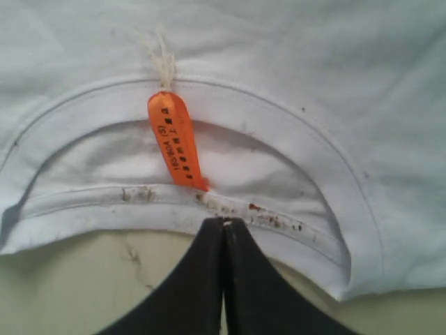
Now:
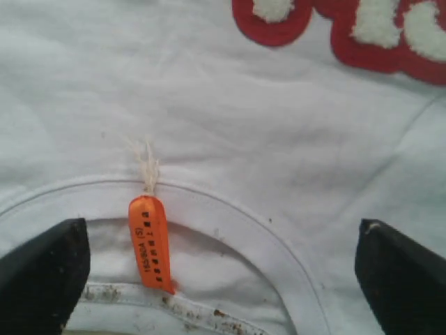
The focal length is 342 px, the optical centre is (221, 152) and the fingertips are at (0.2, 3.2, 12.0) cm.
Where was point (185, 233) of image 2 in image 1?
[212, 131]
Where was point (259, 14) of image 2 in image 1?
out of view
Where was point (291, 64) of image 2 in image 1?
out of view
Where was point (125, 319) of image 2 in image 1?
[163, 217]
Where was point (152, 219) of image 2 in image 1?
[173, 115]
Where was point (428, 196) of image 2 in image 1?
out of view
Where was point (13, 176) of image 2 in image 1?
[32, 86]
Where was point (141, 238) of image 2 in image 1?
[165, 136]
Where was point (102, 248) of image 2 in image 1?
[131, 151]
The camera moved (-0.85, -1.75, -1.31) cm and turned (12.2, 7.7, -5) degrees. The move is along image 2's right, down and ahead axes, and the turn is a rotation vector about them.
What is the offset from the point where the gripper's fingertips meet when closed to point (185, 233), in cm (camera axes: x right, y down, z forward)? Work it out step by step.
In image 1: (212, 131)
Lens distortion: small
Corrected for the turn = (212, 131) rotated by (-12.2, -7.7, 5) degrees = (164, 202)
Shift in y = 202 - 233 = -31 px
Pixels from centre = 202 - 152 = 50 px
Depth = (focal length · move down - pixels from centre · move ahead) / shift = (342 · (-1.75) - 50 · (-1.31)) / (-31) = (-598.5 - (-65.5)) / (-31) = -533 / (-31) = 17.2 cm
Right of the camera = (x - centre x) · depth / focal length = (185 - 221) · 17.2 / 342 = -1.8 cm
Down from the camera = (y - centre y) · depth / focal length = (233 - 152) · 17.2 / 342 = 4.1 cm
From the fingertips = (right, down, depth) - fingertips = (-1.8, 4.1, 17.2) - (0.2, 3.2, 12.0) = (-2.0, 0.9, 5.2) cm
Between the fingers? no
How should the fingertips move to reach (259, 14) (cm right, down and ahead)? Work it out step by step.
In image 1: out of view, so can't triangulate
Depth by eye ≈ 16.6 cm
Right of the camera = (x - centre x) · depth / focal length = (259 - 221) · 16.6 / 342 = 1.8 cm
Down from the camera = (y - centre y) · depth / focal length = (14 - 152) · 16.6 / 342 = -6.7 cm
From the fingertips = (right, down, depth) - fingertips = (1.8, -6.7, 16.6) - (0.2, 3.2, 12.0) = (1.6, -9.9, 4.6) cm
Between the fingers? no
